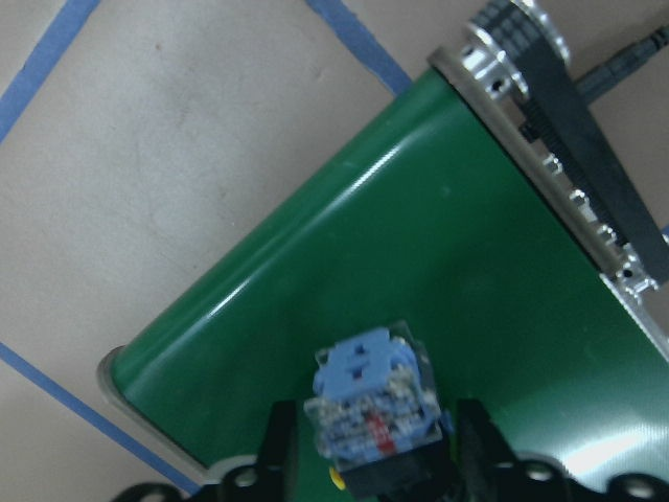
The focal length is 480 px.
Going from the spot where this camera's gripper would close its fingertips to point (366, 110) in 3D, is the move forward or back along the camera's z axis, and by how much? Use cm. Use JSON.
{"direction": "forward", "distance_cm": 3.9}

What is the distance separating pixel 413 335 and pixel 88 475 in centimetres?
24.4

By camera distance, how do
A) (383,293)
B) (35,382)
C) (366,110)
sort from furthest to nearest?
(35,382) → (366,110) → (383,293)

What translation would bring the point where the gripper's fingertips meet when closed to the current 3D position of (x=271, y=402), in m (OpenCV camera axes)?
(-0.035, -0.006, 0.007)

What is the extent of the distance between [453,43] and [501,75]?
7.1 centimetres

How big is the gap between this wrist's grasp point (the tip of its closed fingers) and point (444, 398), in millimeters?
25

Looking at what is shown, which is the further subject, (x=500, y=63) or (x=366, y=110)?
(x=366, y=110)

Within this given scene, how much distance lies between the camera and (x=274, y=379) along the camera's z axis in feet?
0.537

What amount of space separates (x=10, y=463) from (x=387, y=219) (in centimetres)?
29.2

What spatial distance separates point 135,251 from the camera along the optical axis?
0.755 ft

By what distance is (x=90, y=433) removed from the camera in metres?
0.277

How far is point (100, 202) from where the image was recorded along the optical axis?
222mm

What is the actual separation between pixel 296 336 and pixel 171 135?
109mm

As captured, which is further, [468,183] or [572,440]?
[572,440]

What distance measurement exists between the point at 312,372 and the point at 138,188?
0.120 metres

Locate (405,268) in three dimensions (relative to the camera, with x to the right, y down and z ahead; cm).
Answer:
(2.0, 0.5, 14.6)

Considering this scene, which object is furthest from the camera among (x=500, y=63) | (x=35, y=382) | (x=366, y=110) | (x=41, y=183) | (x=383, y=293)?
(x=35, y=382)

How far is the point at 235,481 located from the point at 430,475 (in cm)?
6.4

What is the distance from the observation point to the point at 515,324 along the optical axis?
15.1 cm

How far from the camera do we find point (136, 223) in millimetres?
224

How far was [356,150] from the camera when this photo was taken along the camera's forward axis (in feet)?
0.453

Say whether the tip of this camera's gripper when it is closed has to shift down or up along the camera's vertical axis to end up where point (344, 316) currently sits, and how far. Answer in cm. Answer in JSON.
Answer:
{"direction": "up", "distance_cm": 3.7}

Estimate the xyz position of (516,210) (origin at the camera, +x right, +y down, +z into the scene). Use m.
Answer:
(0.051, -0.012, 0.138)

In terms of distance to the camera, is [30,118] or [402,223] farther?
[30,118]

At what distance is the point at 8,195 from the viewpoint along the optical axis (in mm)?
223

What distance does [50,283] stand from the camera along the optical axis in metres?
0.240

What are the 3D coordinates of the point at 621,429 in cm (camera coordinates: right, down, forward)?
(9.7, 6.0, 16.4)
